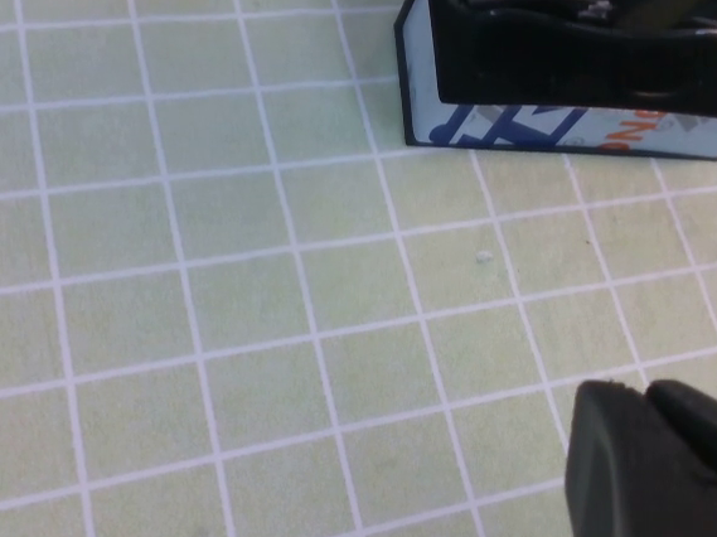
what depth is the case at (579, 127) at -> about 35.6 centimetres
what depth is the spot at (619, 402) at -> about 10.2 centimetres
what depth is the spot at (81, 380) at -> about 28.7 centimetres
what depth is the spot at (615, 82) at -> about 34.9 centimetres
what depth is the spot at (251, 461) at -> about 28.9 centimetres
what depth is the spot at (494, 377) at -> about 32.2 centimetres
